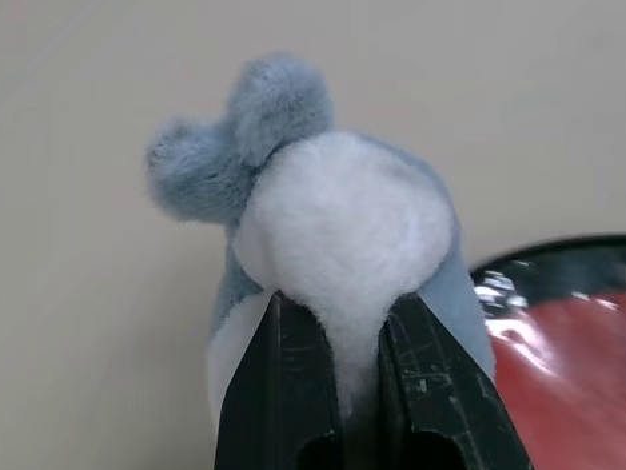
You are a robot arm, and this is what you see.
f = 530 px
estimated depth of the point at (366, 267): 3in
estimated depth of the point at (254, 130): 4in
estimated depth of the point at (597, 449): 6in
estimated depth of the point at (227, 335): 4in
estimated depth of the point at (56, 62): 16in
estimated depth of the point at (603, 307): 7in
